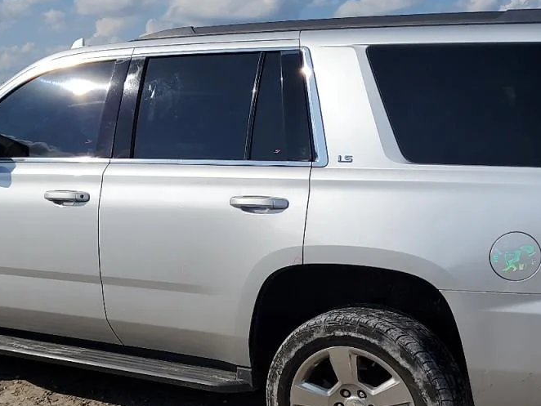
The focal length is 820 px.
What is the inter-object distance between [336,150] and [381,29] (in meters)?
0.58

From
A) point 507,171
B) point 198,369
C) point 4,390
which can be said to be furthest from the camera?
point 4,390

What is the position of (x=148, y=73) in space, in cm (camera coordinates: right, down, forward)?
(-61, -65, 420)

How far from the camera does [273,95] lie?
3.81 meters

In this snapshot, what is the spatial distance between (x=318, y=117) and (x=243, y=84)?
457mm

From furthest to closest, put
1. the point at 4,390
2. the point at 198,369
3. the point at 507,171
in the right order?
1. the point at 4,390
2. the point at 198,369
3. the point at 507,171

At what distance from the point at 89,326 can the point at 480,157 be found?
2122 mm

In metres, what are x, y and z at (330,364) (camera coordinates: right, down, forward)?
(0.26, 0.71, 3.57)

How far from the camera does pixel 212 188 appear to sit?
12.3ft

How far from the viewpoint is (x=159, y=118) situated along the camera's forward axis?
13.5ft

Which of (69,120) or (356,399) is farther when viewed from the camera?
(69,120)

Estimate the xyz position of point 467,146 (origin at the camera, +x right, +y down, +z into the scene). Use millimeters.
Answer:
(789, -223, 3353)

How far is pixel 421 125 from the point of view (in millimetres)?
3469

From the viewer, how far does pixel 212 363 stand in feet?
13.0

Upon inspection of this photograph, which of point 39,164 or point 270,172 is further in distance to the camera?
point 39,164

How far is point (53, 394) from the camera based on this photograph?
472cm

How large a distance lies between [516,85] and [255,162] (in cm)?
115

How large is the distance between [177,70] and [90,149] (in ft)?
2.00

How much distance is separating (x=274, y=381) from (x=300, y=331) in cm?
26

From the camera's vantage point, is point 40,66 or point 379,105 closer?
point 379,105

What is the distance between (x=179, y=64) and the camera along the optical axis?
4125 millimetres

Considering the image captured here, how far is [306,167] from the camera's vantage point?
3604mm

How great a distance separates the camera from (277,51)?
3848mm
